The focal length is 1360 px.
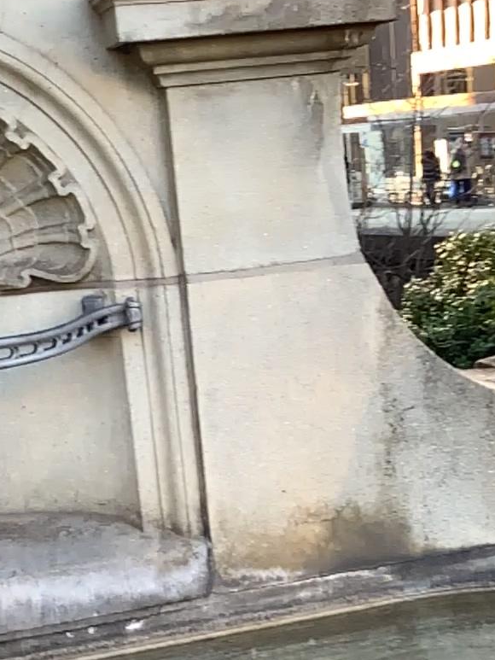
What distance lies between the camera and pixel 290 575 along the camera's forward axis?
7.73 ft

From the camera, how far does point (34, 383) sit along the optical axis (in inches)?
90.5

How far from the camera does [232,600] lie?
2328mm

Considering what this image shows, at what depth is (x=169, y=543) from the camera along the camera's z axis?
2324mm

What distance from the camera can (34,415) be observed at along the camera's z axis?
7.57 ft

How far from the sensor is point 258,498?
7.62 feet

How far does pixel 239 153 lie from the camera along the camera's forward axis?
223cm

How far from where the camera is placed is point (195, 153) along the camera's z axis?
87.1 inches

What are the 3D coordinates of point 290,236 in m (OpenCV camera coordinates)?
(0.07, -0.15, 2.27)

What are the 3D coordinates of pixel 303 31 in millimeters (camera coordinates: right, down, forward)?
(86, -459, 2160)

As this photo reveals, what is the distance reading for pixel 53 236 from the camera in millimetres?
2283
